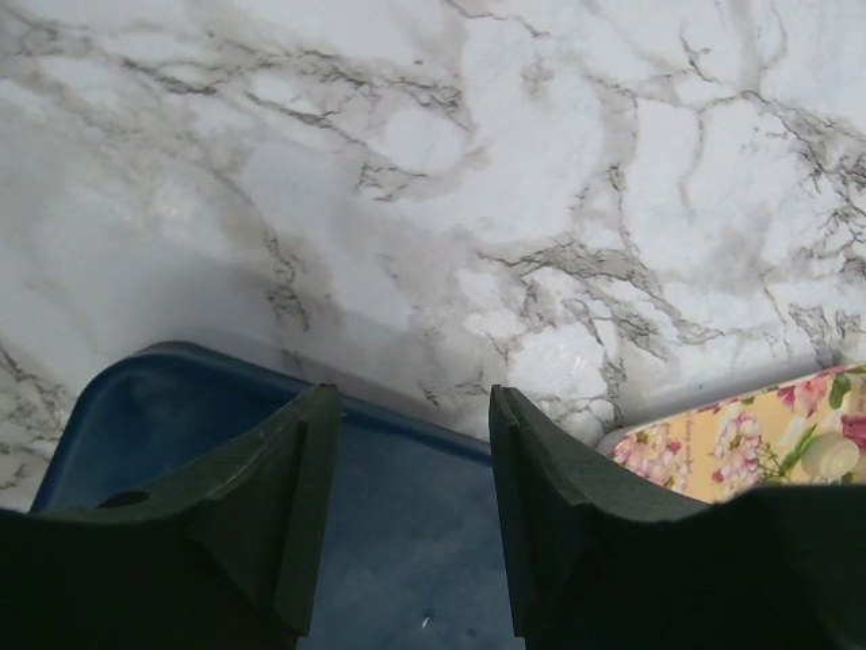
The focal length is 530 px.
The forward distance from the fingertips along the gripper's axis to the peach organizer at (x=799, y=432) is 8.2 centimetres.
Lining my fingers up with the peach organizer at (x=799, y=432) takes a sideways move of 23.5 centimetres right.
